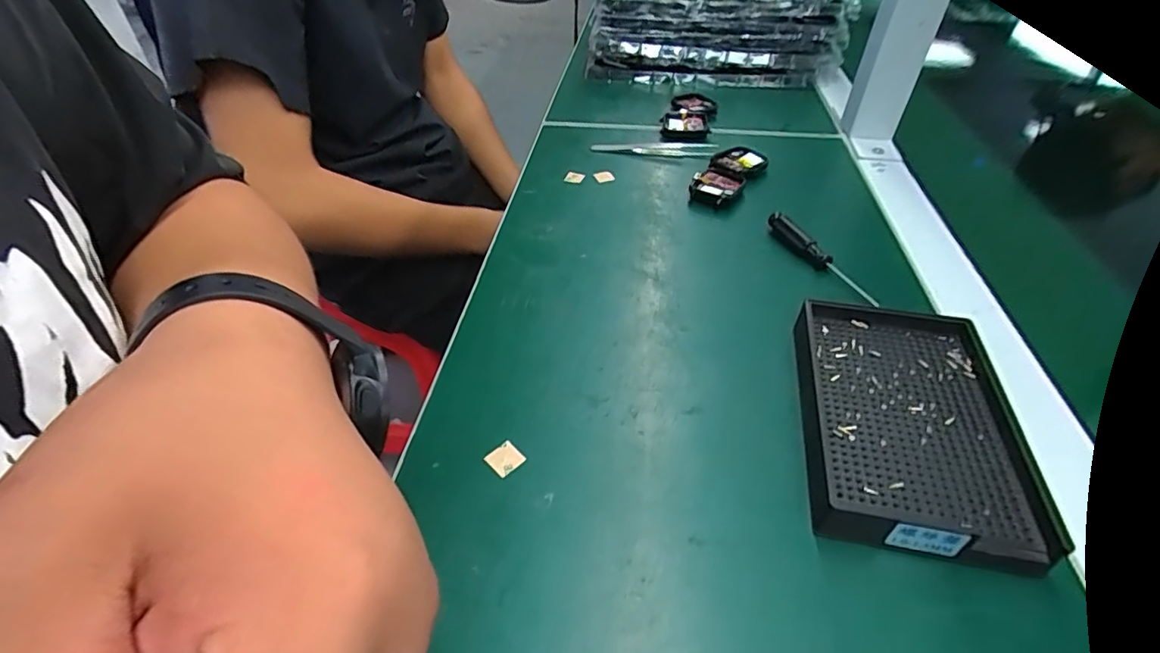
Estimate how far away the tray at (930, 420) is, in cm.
27.1
